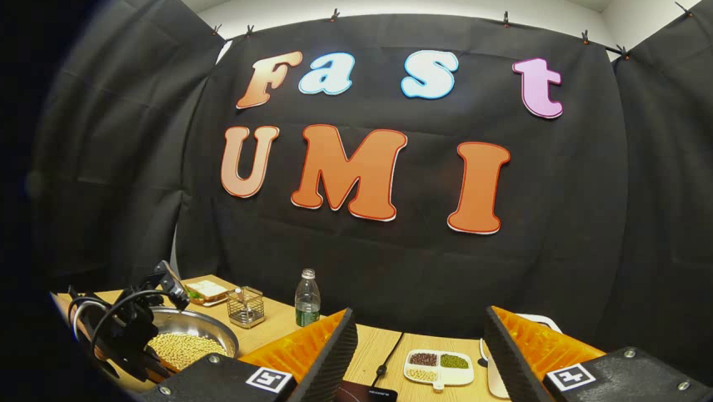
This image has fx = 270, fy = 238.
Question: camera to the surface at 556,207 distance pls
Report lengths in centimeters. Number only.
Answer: 59.2

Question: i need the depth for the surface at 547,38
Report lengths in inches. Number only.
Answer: 23.3

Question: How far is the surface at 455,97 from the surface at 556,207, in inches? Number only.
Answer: 17.5

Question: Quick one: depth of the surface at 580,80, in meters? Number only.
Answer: 0.562

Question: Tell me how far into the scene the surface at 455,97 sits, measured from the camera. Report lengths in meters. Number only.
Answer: 0.685

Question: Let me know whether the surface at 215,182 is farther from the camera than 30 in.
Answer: Yes.

